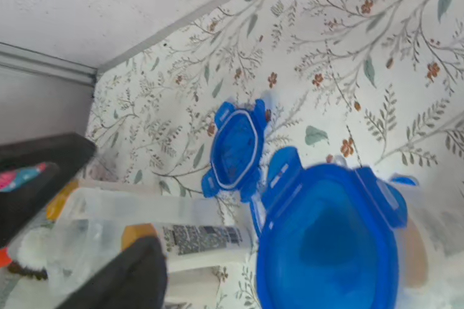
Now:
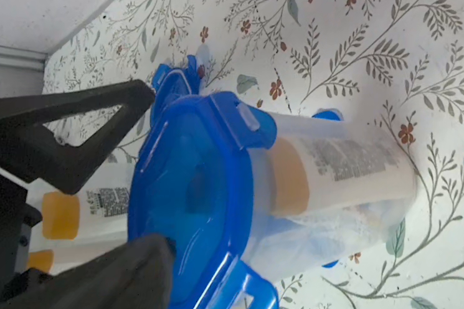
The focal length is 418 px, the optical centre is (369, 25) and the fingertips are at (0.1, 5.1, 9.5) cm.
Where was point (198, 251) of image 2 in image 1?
out of view
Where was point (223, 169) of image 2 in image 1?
[371, 244]
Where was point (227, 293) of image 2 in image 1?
out of view
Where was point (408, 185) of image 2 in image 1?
out of view
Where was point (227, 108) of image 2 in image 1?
[370, 184]
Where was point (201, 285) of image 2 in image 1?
out of view
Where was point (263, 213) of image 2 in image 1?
[401, 289]
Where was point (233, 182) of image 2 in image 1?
[381, 258]
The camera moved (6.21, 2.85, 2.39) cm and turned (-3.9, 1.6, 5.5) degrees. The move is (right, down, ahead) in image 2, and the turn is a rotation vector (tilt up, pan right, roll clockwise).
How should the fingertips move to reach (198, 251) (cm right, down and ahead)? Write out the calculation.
Same point in image 1: out of view, so can't triangulate
Estimated depth ≈ 16.6 cm
Right of the camera ≈ -6.8 cm
Down from the camera ≈ 8.4 cm
From the fingertips = (right, down, depth) − fingertips = (-6.8, 8.4, 16.6) − (0.1, 5.1, 9.5) = (-6.9, 3.3, 7.1) cm
Between the fingers? no
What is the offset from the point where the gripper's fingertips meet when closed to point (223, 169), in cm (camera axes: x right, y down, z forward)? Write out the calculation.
Same point in image 1: (371, 244)
Lens distortion: small
Without the rotation = (371, 244) rotated by (3.9, -1.6, -5.5) degrees = (378, 208)
Disparity in x = 378 − 223 = 155 px
Pixels from centre = 378 − 369 = 9 px
Depth = (focal length × move right − pixels from centre × move ahead) ÷ disparity = (418 × 6.21 − 9 × 2.39) ÷ 155 = (2595.78 − 21.51) ÷ 155 = 2574.27 ÷ 155 = 16.6 cm
Right of the camera ≈ -5.8 cm
Down from the camera ≈ 5.4 cm
From the fingertips = (right, down, depth) − fingertips = (-5.8, 5.4, 16.6) − (0.1, 5.1, 9.5) = (-5.9, 0.3, 7.1) cm
Between the fingers? no
